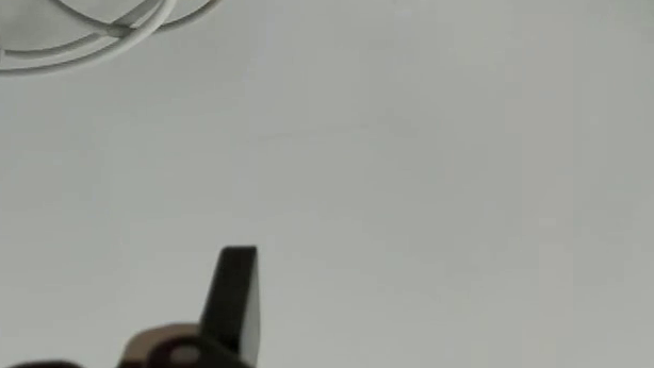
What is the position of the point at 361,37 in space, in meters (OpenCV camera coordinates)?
(0.022, -0.092, 0.490)

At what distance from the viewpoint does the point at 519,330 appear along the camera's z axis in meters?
0.523

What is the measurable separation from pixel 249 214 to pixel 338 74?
10.6 cm

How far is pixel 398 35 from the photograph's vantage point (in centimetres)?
49.1

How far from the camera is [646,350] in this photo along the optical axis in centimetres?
52.7

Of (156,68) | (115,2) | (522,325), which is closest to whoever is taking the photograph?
(115,2)

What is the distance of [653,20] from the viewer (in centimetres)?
49.5

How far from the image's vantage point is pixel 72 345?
0.509 meters

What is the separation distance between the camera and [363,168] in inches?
19.81

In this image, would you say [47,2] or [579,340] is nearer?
[47,2]

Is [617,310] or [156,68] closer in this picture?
[156,68]

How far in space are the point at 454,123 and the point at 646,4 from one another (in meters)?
0.141

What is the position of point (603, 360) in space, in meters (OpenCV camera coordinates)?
(0.186, 0.119, 0.527)

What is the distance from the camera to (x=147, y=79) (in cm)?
48.5

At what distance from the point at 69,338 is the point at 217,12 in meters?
0.232

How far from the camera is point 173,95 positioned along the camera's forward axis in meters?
0.488

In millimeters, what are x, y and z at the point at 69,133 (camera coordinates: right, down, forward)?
(-160, -32, 486)

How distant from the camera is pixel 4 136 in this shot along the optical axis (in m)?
0.482

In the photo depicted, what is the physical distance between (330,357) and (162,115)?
7.65 inches

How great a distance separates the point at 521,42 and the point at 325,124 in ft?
0.441

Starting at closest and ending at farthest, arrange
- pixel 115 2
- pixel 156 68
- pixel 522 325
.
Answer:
pixel 115 2
pixel 156 68
pixel 522 325
